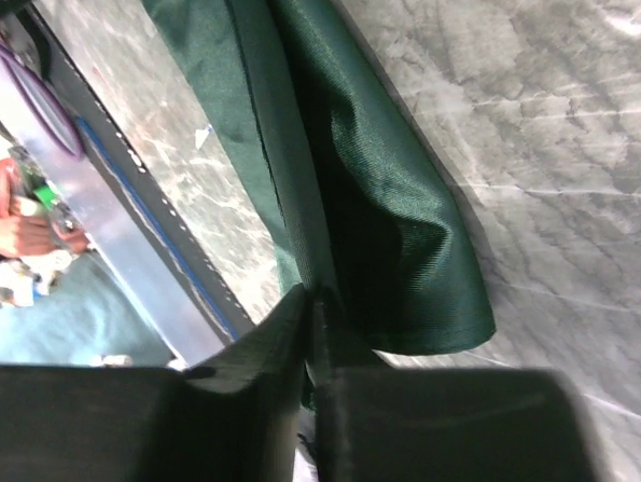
Query: Depth-wise, which is further back, the surface at (633, 288) or the surface at (272, 102)? Reply in plain English.
Result: I'd go with the surface at (272, 102).
Query: the camera and the surface at (458, 209) more than 0.24 meters apart? True or false?
Result: False
Query: The surface at (609, 320) — depth (metres)? Reply in plain English.
Result: About 0.114 meters.
Query: How much farther from the viewer is the surface at (583, 302) than the surface at (498, 417) (metres)? Reply in plain English.
Result: 0.086 meters behind.
